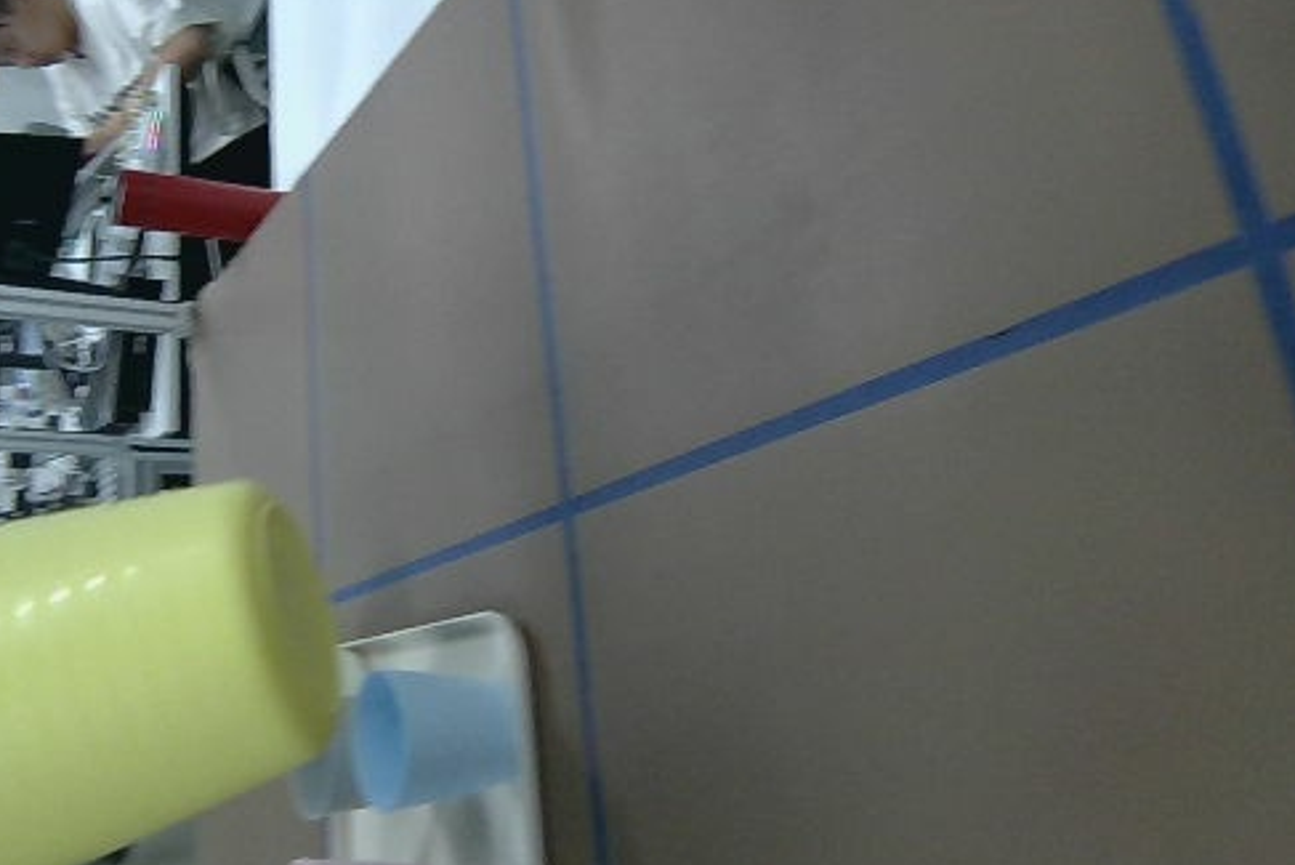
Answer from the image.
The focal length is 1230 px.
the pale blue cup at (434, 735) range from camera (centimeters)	66.0
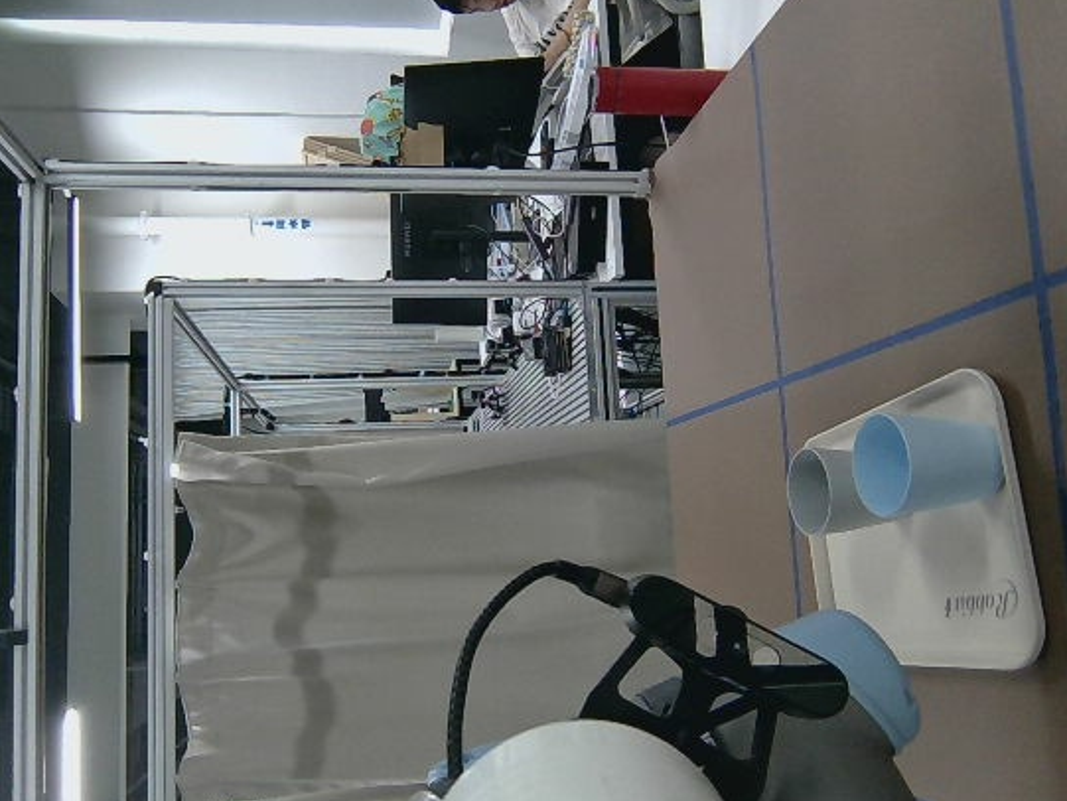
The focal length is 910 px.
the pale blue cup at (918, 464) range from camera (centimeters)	63.9
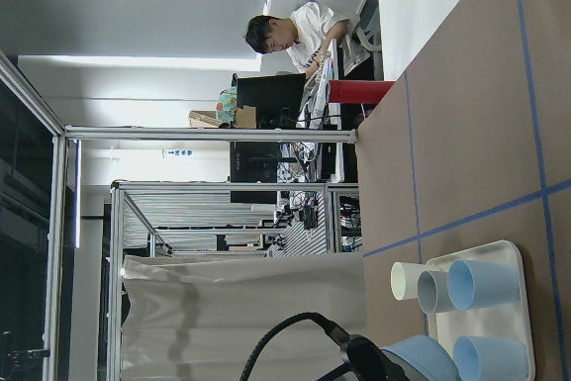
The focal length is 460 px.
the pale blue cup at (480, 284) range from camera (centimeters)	64.4
